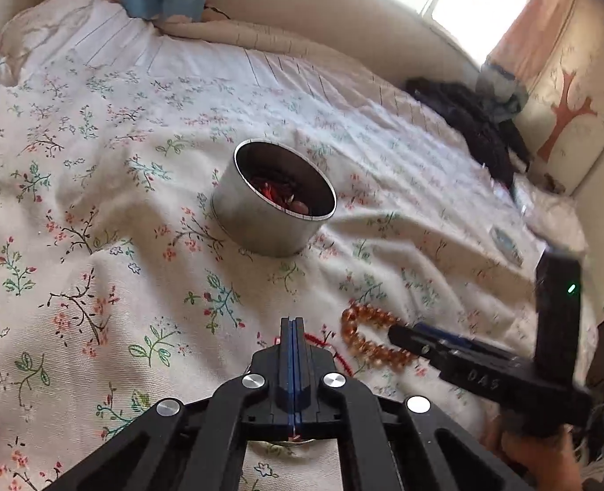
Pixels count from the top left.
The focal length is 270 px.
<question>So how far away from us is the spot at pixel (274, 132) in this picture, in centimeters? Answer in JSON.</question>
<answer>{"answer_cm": 33}</answer>
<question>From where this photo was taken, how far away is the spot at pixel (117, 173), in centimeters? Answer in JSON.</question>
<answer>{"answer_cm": 18}</answer>
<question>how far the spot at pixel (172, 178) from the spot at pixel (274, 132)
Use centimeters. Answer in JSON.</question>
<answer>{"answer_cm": 17}</answer>
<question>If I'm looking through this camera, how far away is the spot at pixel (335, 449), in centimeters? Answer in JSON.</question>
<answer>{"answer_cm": 13}</answer>
